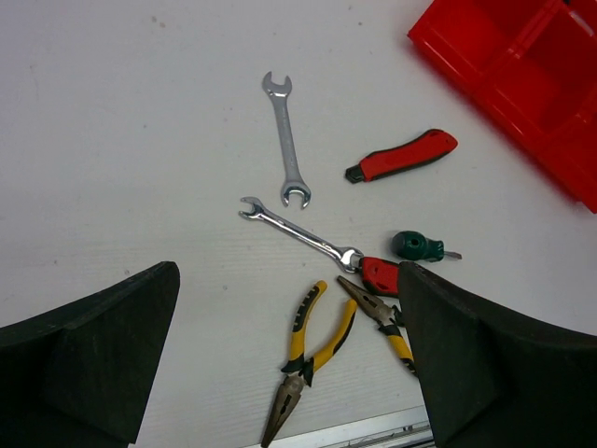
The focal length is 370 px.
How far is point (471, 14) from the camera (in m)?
0.55
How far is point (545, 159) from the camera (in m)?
0.49
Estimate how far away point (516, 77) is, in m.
0.54
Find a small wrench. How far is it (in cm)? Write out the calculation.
Pixel: (345, 256)
Edges: (252, 210), (358, 264)
Span in pixels = sqrt((358 - 252)^2 + (264 - 210)^2) = 119 px
True span ≈ 12.9 cm
Distance from the camera = focal length * true span / span in pixels = 370 * 12.9 / 119 = 40.1 cm
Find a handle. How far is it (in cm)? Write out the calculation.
Pixel: (436, 144)
Edges: (396, 147), (406, 170)
Span in pixels = sqrt((406 - 396)^2 + (170 - 147)^2) = 25 px
True span ≈ 3.0 cm
Distance from the camera = focal length * true span / span in pixels = 370 * 3.0 / 25 = 44.4 cm
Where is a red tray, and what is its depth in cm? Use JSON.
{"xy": [520, 56], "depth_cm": 44.9}
